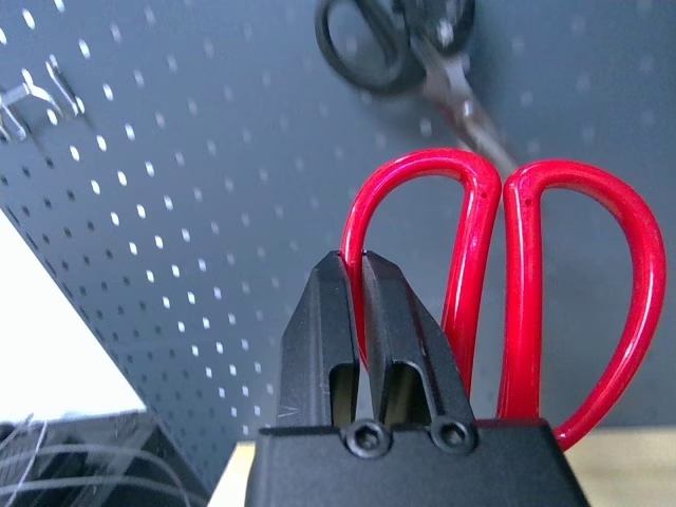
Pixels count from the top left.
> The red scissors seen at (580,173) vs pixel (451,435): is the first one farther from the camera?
yes
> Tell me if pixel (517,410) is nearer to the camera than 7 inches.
yes
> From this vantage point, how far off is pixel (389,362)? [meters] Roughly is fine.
about 0.08 meters
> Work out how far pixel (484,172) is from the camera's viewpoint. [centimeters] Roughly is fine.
about 11 centimeters
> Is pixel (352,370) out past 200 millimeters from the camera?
no
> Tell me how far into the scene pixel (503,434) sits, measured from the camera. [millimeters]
about 62 millimeters
